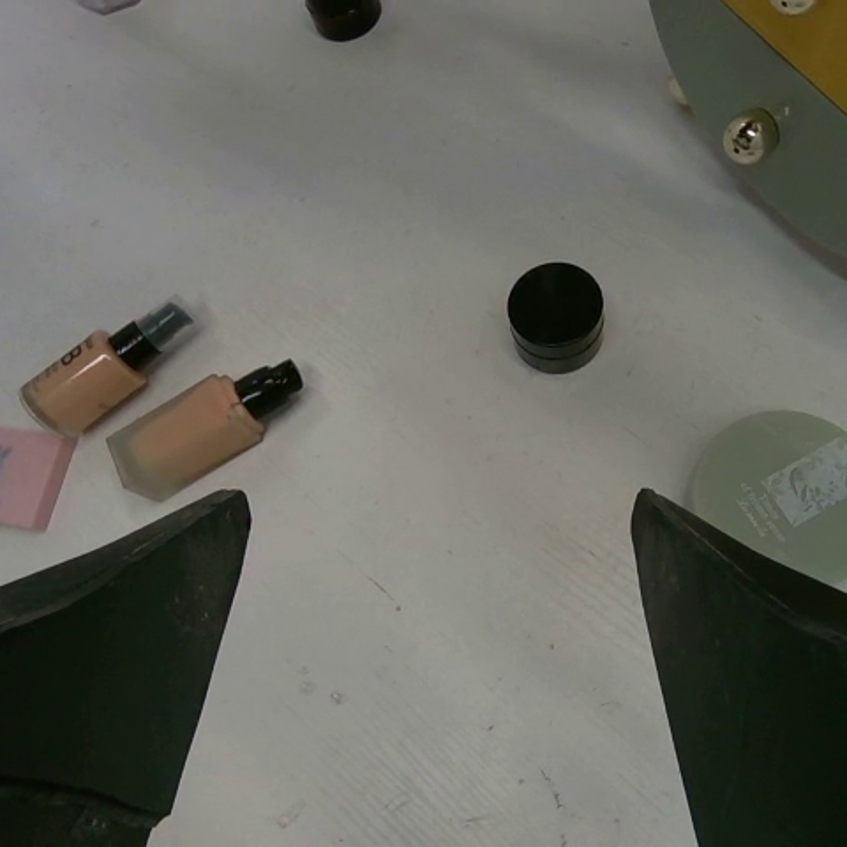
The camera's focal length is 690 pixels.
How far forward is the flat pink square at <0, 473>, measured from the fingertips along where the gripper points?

14 cm.

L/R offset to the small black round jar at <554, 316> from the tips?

Right by 5 cm.

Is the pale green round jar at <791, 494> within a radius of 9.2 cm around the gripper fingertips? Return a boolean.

False

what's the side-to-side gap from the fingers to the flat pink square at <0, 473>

Left by 25 cm.

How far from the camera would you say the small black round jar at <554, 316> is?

32 cm.

